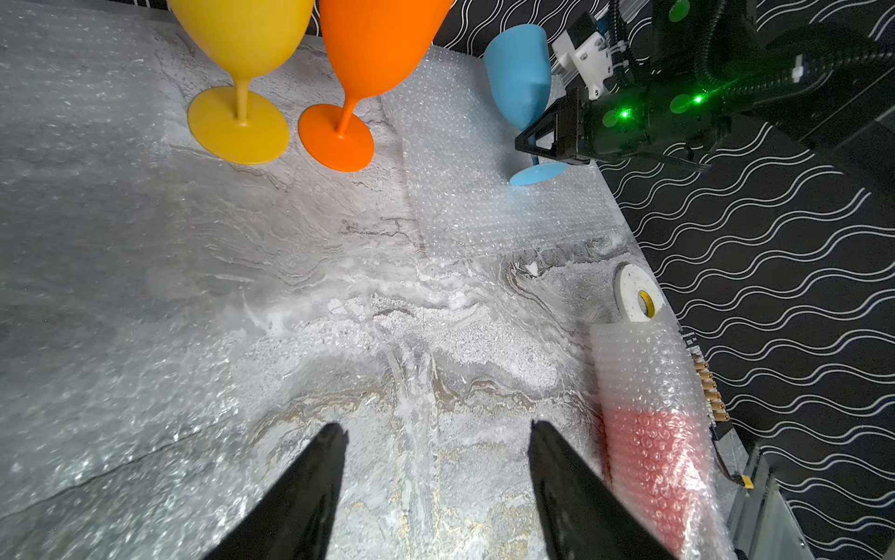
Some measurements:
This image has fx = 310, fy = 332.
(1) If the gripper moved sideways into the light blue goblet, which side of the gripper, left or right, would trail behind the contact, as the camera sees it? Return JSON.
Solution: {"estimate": "left"}
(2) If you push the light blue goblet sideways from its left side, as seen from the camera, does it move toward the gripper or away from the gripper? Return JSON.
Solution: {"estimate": "away from the gripper"}
